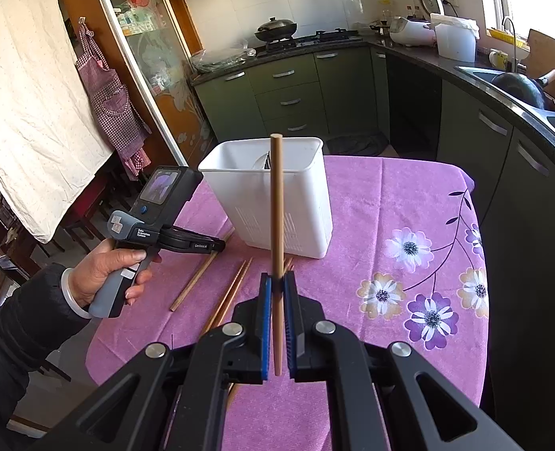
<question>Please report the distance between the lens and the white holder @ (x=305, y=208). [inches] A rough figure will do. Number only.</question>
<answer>10</answer>
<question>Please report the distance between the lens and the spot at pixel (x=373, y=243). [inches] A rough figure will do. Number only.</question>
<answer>13</answer>
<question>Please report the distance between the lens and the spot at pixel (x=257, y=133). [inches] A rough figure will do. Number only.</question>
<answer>71</answer>
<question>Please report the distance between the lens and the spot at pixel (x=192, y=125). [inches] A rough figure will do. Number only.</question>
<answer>59</answer>
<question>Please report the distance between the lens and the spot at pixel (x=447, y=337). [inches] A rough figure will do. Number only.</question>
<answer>8</answer>
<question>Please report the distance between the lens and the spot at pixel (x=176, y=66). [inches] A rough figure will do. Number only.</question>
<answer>52</answer>
